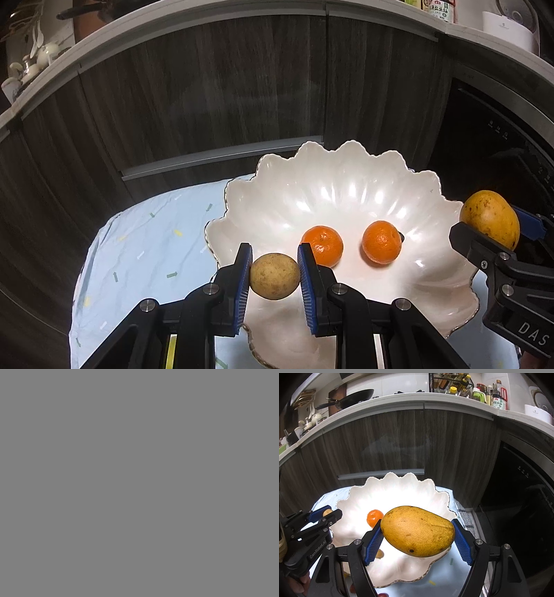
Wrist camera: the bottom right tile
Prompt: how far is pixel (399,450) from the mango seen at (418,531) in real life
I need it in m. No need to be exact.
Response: 0.47m or so.

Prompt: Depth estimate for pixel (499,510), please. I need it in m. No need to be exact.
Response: Maybe 0.45m.

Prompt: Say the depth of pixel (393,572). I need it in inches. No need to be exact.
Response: 6in.

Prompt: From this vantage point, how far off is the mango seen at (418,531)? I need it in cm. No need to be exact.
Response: 8cm.

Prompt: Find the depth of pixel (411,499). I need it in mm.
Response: Close to 297mm.

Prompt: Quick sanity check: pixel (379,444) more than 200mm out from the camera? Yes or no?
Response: Yes.

